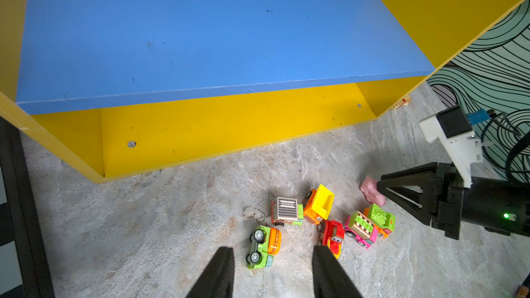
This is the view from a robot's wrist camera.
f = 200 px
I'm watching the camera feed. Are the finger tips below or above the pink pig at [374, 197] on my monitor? below
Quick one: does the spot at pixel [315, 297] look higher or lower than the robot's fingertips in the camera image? lower
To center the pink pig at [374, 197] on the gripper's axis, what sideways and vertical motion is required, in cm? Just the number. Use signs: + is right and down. [17.6, 14.1]
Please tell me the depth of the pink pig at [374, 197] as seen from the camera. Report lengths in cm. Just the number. 33.8
